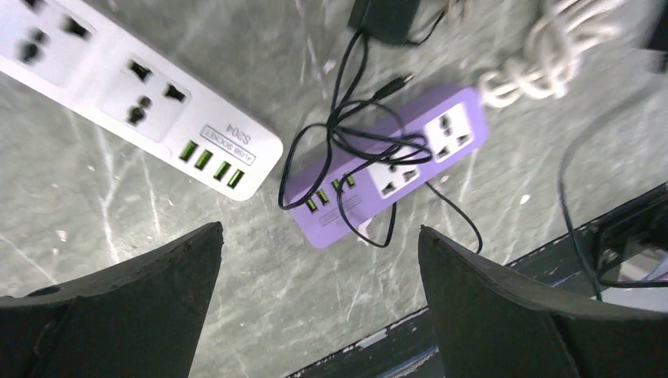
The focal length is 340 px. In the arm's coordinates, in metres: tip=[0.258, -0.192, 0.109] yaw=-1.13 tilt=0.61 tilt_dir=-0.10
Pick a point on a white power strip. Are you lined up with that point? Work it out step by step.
White power strip: at (134, 102)
Where the gripper would land, going straight down: (273, 163)
Gap right in the picture ≈ -0.077 m
Gap up in the picture ≈ 0.048 m
Picture right, in the arm's axes = (cos(yaw), sin(yaw)) = (cos(-1.13), sin(-1.13)) = (0.427, -0.904)
Picture up, in the arm's axes = (-sin(yaw), cos(yaw)) = (0.904, 0.427)
Move = gap right × picture right + gap up × picture up = -0.077 × (0.427, -0.904) + 0.048 × (0.904, 0.427) = (0.011, 0.090) m
Target = tip + move = (0.258, -0.192) + (0.011, 0.090) = (0.269, -0.102) m
Length of the move = √(0.011² + 0.090²) = 0.091 m
Lined up (within 0.02 m)? 0.091 ≥ 0.02, so no
